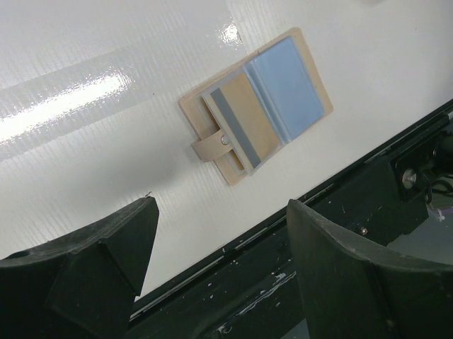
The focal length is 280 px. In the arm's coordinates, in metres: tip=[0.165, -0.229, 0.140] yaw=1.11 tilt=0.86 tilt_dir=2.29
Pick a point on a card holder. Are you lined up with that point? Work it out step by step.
Card holder: at (249, 111)
Where the gripper would land if lowered vertically: (172, 175)
Gap right in the image ≈ 0.077 m
Gap up in the image ≈ 0.063 m
Image right, in the arm's axes = (cos(yaw), sin(yaw)) = (cos(1.11), sin(1.11)) = (0.445, 0.896)
Image up, in the arm's axes = (-sin(yaw), cos(yaw)) = (-0.896, 0.445)
Move = gap right · image right + gap up · image up = 0.077 · (0.445, 0.896) + 0.063 · (-0.896, 0.445) = (-0.022, 0.097) m
New position = tip + move = (0.165, -0.229) + (-0.022, 0.097) = (0.143, -0.132) m
Distance to move = √((-0.022)² + 0.097²) = 0.099 m
Lined up (within 0.02 m)? 0.099 ≥ 0.02, so no
